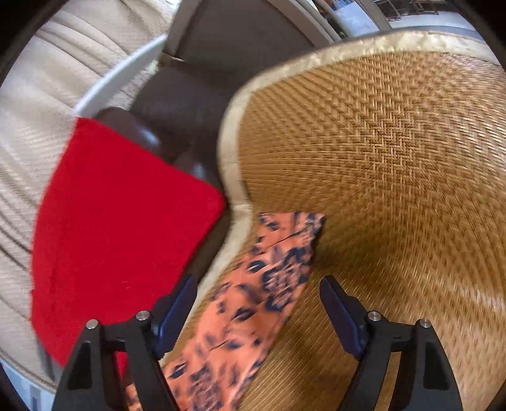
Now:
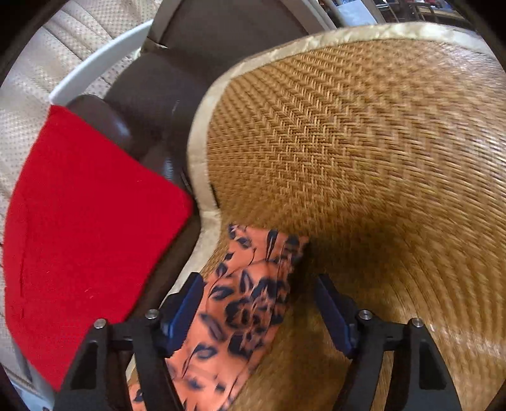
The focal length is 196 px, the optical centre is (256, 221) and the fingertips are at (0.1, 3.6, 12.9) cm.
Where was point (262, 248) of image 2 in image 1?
[288, 227]
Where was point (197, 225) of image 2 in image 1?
[227, 218]
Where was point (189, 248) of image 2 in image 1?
[220, 239]
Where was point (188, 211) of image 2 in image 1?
[220, 206]
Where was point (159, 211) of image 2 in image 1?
[194, 207]
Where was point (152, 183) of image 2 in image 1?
[184, 183]
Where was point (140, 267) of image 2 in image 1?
[175, 258]
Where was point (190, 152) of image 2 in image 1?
[221, 156]
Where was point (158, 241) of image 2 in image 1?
[192, 234]
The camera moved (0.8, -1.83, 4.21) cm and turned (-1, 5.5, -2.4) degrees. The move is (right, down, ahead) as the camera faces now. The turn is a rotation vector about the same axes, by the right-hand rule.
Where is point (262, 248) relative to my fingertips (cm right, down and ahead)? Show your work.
In image 1: (288, 227)
Lens distortion: small
Without the rotation = (288, 227) rotated by (1, -5.5, 2.4) degrees = (269, 224)
Disparity in y = 224 - 248 = -24 px
Pixels from centre = 224 - 221 = 3 px
Depth = (focal length · move down - pixels from centre · move ahead) / disparity = (196 · (-1.83) - 3 · 4.21) / (-24) = (-358.68 - 12.63) / (-24) = -371.31 / (-24) = 15.5 cm
Right of the camera = (x - centre x) · depth / focal length = (262 - 256) · 15.5 / 196 = 0.5 cm
Down from the camera = (y - centre y) · depth / focal length = (248 - 221) · 15.5 / 196 = 2.1 cm
From the fingertips = (right, down, depth) - fingertips = (0.5, 2.1, 15.5) - (0.1, 3.6, 12.9) = (0.4, -1.5, 2.6) cm
Between the fingers? no
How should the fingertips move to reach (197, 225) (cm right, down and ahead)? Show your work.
In image 1: (227, 218)
Lens distortion: small
Without the rotation = (227, 218) rotated by (1, -5.5, 2.4) degrees = (208, 213)
Disparity in y = 213 - 225 = -12 px
Pixels from centre = 213 - 221 = -8 px
Depth = (focal length · move down - pixels from centre · move ahead) / disparity = (196 · (-1.83) - (-8) · 4.21) / (-12) = (-358.68 - (-33.68)) / (-12) = -325 / (-12) = 27.1 cm
Right of the camera ≈ -8.4 cm
Down from the camera ≈ 0.6 cm
From the fingertips = (right, down, depth) - fingertips = (-8.4, 0.6, 27.1) - (0.1, 3.6, 12.9) = (-8.5, -3.0, 14.2) cm
Between the fingers? no
